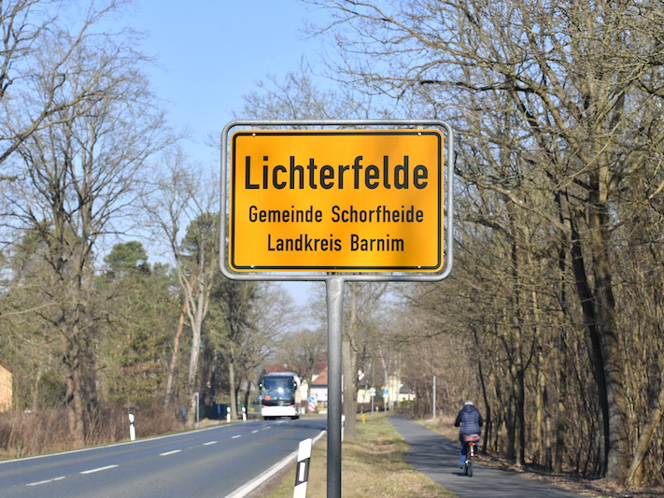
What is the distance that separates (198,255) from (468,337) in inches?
1123

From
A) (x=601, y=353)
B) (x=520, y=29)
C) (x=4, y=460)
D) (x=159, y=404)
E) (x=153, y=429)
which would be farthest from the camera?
(x=159, y=404)

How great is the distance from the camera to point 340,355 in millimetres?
4333

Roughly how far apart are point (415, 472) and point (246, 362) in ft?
193

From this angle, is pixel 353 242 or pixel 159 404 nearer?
pixel 353 242

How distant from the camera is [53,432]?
2776 centimetres

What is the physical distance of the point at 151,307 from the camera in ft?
229

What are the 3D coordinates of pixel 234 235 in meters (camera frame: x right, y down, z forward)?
(-0.49, -0.07, 4.52)

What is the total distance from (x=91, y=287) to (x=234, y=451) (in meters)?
13.3

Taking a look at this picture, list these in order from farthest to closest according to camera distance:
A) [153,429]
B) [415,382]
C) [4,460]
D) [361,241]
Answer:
1. [415,382]
2. [153,429]
3. [4,460]
4. [361,241]

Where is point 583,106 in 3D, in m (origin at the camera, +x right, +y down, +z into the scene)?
(4.10, -2.32, 14.56)

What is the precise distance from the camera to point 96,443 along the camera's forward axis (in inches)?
1246

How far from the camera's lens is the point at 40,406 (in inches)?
1269

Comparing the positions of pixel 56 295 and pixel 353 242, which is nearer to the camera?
pixel 353 242

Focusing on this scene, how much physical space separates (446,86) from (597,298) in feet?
14.9

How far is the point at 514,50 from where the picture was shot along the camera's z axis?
13.3m

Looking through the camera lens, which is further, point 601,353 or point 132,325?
point 132,325

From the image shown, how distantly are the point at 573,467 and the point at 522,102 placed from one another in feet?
35.5

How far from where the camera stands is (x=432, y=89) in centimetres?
1502

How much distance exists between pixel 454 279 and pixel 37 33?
14.7 meters

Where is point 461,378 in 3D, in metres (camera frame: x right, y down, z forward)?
(6.73, 6.73, 46.19)

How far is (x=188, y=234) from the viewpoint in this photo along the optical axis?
74134 millimetres

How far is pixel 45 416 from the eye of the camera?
2841cm
